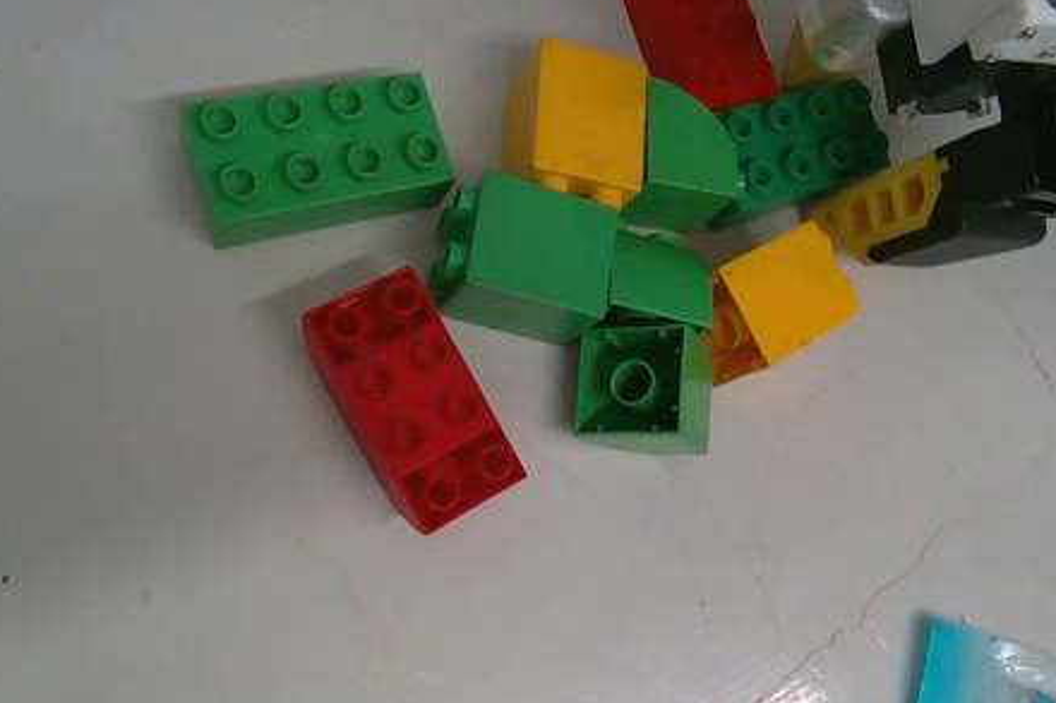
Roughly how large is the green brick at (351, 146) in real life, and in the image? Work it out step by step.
True span ≈ 6.4 cm
Edges: (198, 176), (441, 129)
Span in the image = sqrt((441 - 198)^2 + (176 - 129)^2) = 248 px
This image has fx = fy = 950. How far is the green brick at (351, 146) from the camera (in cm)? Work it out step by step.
Distance = focal length * true span / span in the image = 950 * 6.4 / 248 = 24.5 cm
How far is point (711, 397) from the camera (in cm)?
29.4
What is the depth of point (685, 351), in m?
0.26
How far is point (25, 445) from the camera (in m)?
0.22
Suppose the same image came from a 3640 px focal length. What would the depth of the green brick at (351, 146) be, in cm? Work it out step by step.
Distance = focal length * true span / span in the image = 3640 * 6.4 / 248 = 93.9 cm
